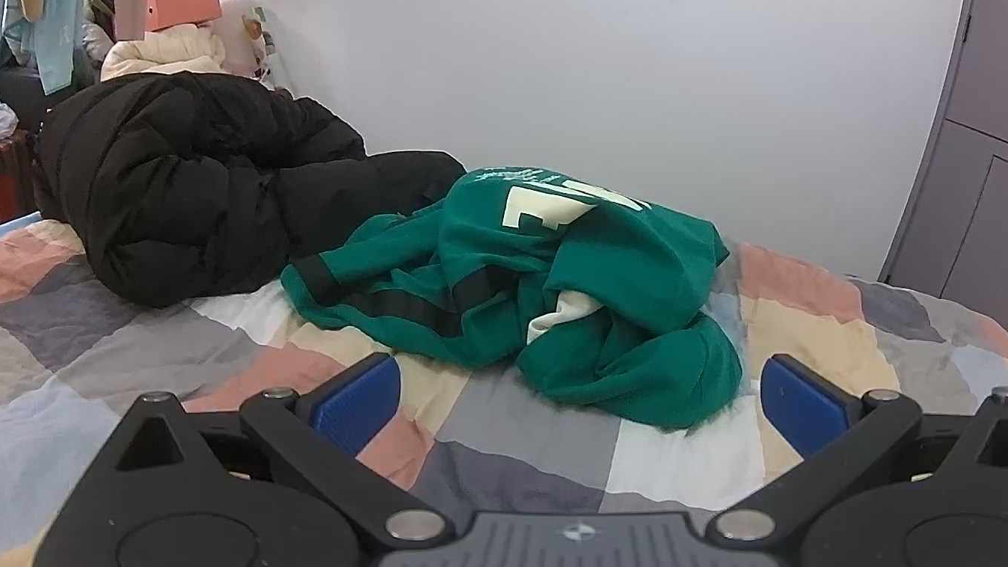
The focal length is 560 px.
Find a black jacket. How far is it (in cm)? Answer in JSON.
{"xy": [191, 182], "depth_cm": 52.6}
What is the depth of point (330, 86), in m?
1.796
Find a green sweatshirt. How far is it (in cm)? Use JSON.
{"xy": [544, 267], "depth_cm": 58.4}
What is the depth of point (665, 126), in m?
1.844
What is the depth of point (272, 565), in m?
0.048
